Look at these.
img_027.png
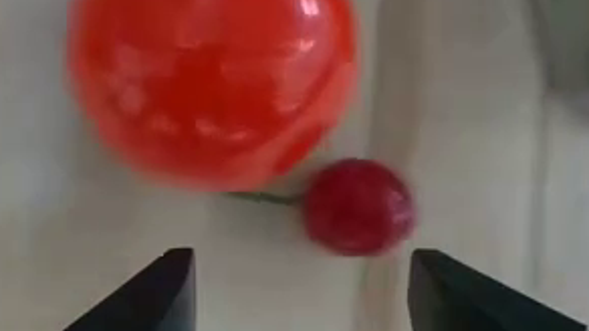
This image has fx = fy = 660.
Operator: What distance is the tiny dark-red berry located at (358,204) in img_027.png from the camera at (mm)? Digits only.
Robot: 138
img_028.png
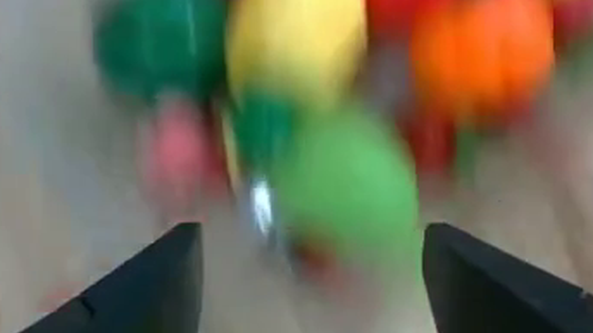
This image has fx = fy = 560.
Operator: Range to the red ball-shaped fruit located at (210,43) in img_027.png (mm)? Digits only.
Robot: 105
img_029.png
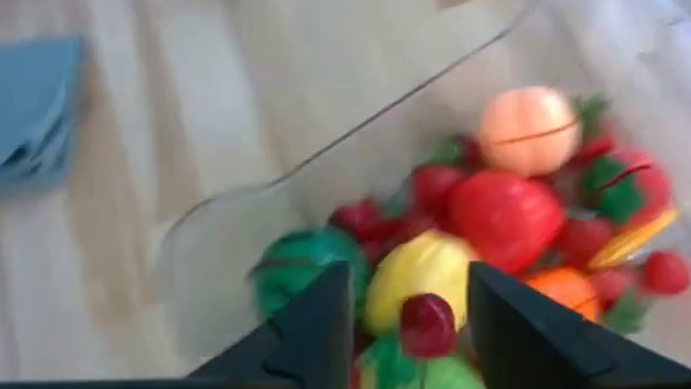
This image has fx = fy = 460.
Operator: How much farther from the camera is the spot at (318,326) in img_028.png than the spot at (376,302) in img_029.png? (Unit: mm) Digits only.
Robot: 39
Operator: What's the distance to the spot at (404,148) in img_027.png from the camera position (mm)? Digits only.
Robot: 159
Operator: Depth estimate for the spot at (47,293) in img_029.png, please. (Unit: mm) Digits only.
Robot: 295
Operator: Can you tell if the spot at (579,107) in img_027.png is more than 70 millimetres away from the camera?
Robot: yep
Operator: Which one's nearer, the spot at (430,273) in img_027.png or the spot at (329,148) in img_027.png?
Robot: spot at (430,273) in img_027.png
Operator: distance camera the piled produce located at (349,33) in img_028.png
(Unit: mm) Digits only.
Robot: 185
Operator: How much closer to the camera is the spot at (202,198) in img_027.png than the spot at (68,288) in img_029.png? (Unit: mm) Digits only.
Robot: 146
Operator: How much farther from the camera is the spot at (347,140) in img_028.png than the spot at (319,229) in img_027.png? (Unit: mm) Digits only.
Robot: 65
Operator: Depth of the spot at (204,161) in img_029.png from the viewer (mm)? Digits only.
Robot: 312
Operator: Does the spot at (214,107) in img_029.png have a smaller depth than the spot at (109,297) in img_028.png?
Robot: nope
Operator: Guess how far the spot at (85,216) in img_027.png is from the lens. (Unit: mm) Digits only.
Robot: 143
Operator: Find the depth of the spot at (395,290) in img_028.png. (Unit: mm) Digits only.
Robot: 245
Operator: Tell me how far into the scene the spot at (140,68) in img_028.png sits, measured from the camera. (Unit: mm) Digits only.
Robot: 202
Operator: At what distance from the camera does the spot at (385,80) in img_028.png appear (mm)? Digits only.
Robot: 225
